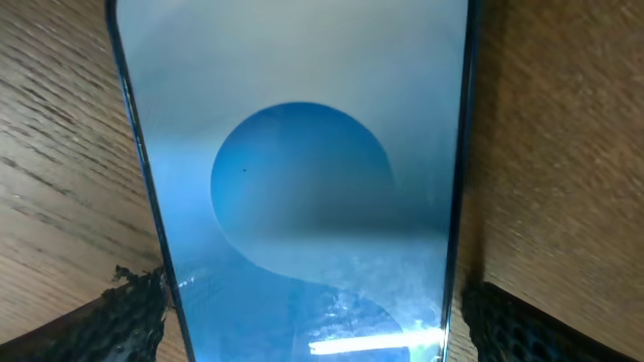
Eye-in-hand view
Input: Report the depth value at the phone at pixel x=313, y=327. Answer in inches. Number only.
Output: 3.8
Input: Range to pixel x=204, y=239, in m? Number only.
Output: 0.087
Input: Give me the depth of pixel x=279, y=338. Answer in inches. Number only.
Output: 3.8
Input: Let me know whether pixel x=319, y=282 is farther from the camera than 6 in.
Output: no
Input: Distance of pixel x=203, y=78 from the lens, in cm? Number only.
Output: 7.4
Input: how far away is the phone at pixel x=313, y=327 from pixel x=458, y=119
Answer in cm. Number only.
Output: 7.1
